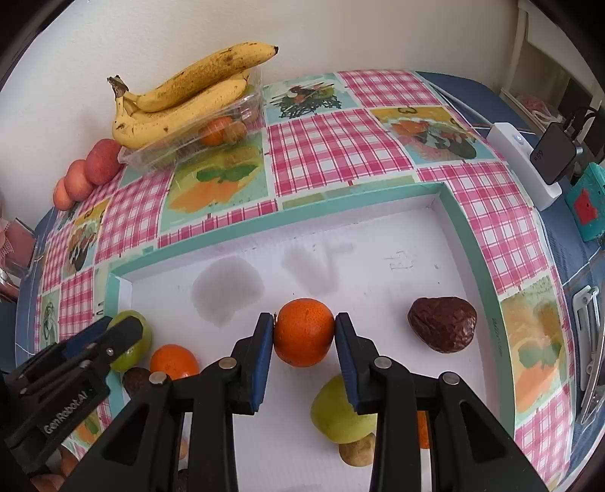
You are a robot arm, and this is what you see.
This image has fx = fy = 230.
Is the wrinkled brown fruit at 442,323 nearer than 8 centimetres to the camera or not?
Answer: nope
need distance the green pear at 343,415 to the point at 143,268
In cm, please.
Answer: 18.9 centimetres
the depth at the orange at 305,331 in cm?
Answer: 10.6 centimetres
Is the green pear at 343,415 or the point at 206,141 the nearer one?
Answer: the green pear at 343,415
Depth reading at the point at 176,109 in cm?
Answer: 18.7 centimetres
